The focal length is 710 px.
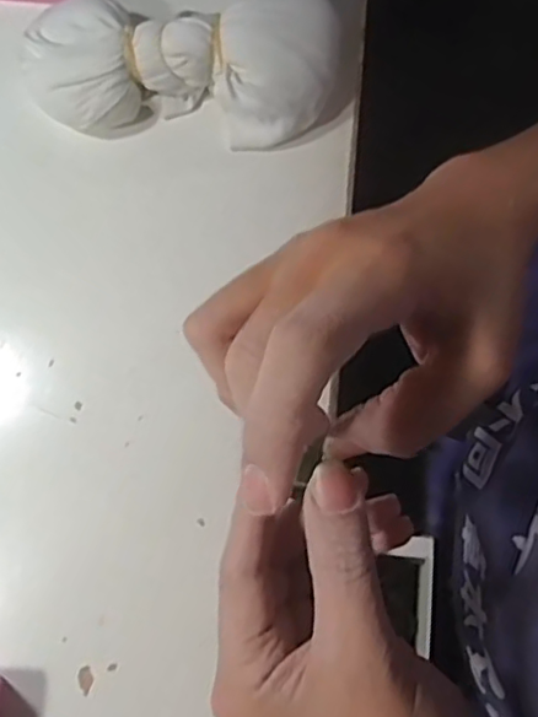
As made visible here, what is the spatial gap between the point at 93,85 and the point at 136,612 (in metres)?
0.266

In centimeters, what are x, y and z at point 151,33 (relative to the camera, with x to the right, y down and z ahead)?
(-6.0, -16.6, 36.1)

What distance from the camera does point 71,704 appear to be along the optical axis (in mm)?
340

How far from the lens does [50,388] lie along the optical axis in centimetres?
36.6

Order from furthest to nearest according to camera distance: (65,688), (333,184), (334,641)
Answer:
(333,184) → (65,688) → (334,641)

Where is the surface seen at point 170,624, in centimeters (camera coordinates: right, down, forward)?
(-4.8, 12.8, 34.7)

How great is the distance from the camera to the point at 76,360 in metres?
0.369

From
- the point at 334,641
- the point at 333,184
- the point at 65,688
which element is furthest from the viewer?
the point at 333,184

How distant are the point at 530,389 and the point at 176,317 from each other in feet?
0.619

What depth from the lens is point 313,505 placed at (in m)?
0.230

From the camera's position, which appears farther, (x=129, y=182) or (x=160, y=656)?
(x=129, y=182)

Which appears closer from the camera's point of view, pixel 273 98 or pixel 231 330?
pixel 231 330

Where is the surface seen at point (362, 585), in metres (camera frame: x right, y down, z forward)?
(0.029, 0.070, 0.219)

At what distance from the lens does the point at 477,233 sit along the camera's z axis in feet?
0.760

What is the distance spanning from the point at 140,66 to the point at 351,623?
0.290m

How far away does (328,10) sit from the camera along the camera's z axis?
365 mm

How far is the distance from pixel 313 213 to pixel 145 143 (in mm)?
101

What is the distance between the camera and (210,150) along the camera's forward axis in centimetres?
38.7

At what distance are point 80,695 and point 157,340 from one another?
173mm

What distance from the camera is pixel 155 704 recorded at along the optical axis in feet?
1.114

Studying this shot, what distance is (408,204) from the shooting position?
0.233 m

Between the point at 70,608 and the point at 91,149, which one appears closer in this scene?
the point at 70,608

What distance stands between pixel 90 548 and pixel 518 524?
0.206 meters
